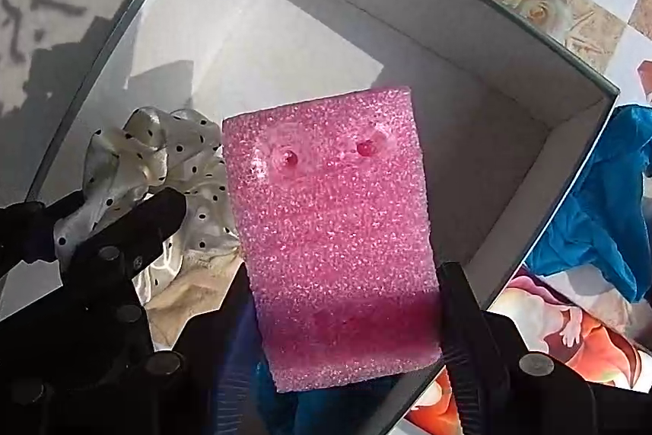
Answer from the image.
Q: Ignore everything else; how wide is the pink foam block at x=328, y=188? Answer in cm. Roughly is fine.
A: 4 centimetres
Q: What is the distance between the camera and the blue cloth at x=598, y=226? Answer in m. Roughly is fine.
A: 0.20 metres
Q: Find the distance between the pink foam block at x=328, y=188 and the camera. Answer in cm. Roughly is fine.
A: 10 centimetres
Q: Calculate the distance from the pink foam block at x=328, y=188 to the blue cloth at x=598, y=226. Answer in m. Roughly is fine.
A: 0.16 metres
